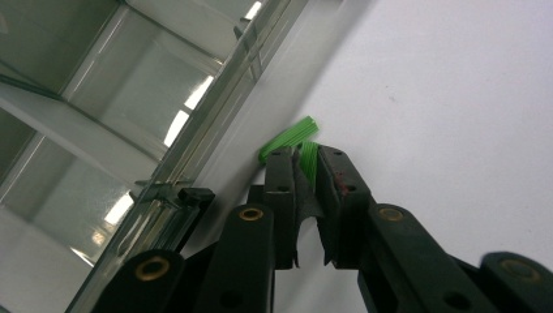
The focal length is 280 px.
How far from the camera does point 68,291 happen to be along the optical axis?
110mm

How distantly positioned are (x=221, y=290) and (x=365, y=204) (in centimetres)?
4.1

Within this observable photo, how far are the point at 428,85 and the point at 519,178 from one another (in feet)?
0.167

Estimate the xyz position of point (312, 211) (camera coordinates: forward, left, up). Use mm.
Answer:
(84, -10, -16)

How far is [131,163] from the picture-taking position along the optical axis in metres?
0.110

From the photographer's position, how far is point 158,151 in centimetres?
11.1

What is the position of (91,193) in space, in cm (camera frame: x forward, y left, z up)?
(11.1, 7.3, -1.5)

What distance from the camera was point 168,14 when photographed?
113mm

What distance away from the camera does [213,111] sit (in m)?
0.077

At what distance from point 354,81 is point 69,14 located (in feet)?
0.387

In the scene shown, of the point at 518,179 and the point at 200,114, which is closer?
the point at 200,114

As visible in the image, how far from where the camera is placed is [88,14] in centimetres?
10.5

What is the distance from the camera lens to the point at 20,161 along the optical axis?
11.0cm

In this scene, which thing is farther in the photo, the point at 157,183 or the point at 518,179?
the point at 518,179

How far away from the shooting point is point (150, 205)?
2.92 inches

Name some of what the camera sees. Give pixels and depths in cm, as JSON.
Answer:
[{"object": "box wall", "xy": [215, 137], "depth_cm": 11.0}]

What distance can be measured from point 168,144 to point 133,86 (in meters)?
0.027
